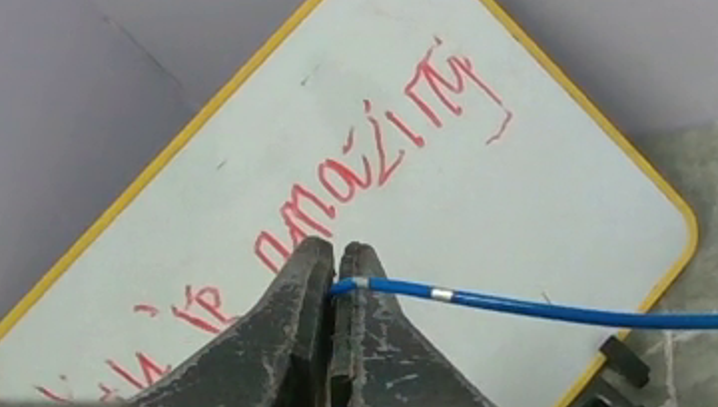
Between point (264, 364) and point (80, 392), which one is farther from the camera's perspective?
point (80, 392)

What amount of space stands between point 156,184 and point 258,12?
17.0cm

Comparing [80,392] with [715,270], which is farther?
[715,270]

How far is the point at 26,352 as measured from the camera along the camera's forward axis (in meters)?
0.459

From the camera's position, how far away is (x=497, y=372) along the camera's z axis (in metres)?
0.519

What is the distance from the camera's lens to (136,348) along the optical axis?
47.1 centimetres

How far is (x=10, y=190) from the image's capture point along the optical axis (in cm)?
50.0

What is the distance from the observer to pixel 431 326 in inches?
20.00

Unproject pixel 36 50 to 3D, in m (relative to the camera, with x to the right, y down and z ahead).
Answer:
(-0.200, -0.095, 0.534)

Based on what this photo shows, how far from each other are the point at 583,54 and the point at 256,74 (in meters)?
0.235

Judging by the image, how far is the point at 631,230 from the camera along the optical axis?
1.732ft

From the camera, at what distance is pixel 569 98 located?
0.510 m

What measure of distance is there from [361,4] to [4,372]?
0.273 m

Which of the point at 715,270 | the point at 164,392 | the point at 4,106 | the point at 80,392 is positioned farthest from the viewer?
the point at 715,270

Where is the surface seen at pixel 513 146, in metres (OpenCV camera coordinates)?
(0.091, -0.034, 0.506)

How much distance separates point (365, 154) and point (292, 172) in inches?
1.69

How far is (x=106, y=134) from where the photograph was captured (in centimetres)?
57.6

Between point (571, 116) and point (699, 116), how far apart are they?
0.491 ft

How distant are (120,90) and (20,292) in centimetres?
16.6

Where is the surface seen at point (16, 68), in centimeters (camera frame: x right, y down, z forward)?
(-20.6, -8.2, 51.9)

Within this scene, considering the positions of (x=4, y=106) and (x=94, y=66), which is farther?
(x=94, y=66)

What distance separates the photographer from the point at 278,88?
0.473 metres

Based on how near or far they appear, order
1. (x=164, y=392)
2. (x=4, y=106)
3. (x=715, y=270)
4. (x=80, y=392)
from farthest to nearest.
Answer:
(x=715, y=270), (x=4, y=106), (x=80, y=392), (x=164, y=392)
